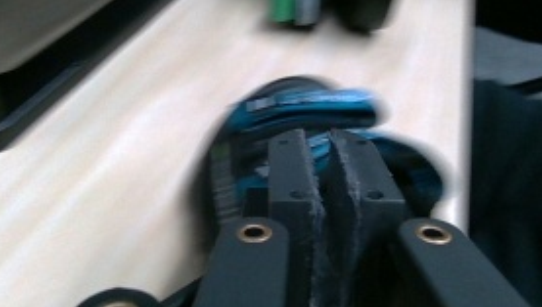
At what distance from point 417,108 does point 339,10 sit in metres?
0.109

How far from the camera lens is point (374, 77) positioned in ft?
1.020

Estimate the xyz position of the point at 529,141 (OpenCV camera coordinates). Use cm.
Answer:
(23.1, -1.1, 37.3)

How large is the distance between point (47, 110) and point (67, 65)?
0.101ft

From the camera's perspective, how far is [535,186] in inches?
13.41

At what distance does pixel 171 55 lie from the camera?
290 millimetres

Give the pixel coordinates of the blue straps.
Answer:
(306, 110)

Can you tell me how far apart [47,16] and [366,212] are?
300 millimetres

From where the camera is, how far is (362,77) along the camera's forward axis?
309 millimetres

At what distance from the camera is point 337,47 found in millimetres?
329

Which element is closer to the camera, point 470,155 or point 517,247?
point 517,247

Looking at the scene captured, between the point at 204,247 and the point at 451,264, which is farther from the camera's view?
the point at 204,247

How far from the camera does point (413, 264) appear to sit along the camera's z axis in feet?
0.215

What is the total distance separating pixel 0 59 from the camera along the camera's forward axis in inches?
10.34

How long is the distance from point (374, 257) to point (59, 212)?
6.64 inches

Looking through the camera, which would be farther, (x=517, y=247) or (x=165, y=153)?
(x=517, y=247)

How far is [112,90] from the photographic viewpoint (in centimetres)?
25.9

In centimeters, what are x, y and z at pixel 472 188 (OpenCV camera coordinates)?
(17.1, 3.0, 35.8)
